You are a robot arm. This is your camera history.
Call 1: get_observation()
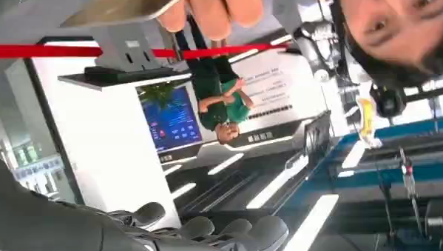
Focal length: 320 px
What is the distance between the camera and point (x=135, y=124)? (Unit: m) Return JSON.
{"value_m": 3.86}
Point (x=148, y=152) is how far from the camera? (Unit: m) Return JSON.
{"value_m": 3.91}
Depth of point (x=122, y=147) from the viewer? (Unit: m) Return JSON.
{"value_m": 3.75}
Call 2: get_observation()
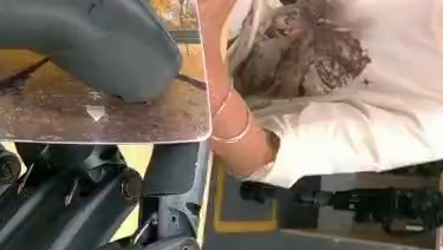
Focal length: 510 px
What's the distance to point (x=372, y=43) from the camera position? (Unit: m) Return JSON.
{"value_m": 0.76}
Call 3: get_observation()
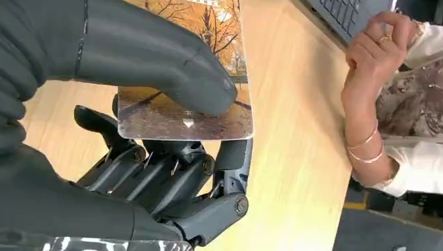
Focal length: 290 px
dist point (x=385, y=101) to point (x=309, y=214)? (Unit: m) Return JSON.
{"value_m": 0.45}
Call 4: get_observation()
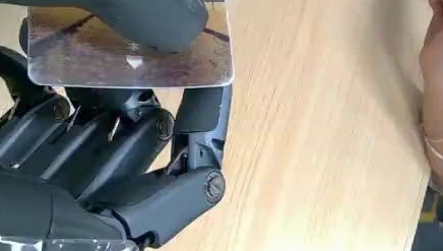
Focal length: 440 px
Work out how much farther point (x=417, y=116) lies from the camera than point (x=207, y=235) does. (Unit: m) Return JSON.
{"value_m": 0.17}
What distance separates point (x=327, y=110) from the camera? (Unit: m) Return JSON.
{"value_m": 0.37}
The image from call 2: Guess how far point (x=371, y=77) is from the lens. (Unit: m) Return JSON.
{"value_m": 0.74}
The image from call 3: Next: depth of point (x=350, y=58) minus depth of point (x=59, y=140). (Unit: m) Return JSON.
{"value_m": 0.16}
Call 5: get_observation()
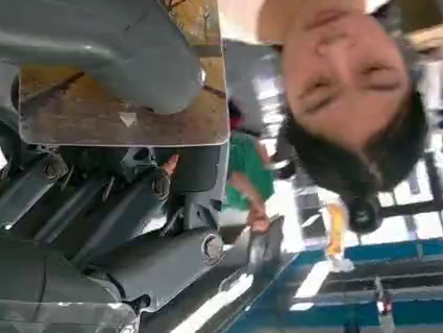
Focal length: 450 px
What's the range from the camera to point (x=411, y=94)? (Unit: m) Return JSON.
{"value_m": 0.54}
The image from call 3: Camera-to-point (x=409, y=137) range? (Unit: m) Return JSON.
{"value_m": 0.61}
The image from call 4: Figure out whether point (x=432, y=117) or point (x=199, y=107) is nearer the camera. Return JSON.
{"value": "point (x=199, y=107)"}
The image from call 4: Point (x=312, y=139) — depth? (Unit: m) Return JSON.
{"value_m": 0.36}
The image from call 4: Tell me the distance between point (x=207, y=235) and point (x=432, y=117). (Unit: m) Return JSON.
{"value_m": 0.26}
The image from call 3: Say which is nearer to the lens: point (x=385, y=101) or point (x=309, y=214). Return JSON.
{"value": "point (x=309, y=214)"}
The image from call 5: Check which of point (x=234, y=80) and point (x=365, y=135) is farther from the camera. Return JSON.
{"value": "point (x=234, y=80)"}
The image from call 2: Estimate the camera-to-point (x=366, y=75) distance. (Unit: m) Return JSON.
{"value_m": 0.74}
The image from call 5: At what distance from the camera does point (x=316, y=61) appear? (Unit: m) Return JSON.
{"value_m": 0.53}
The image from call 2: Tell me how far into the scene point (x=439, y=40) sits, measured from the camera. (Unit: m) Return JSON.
{"value_m": 0.75}
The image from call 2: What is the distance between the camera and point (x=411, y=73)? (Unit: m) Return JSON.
{"value_m": 0.74}
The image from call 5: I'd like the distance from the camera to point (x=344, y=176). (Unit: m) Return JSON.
{"value_m": 0.57}
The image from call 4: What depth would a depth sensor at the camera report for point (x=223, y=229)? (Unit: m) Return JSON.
{"value_m": 0.32}
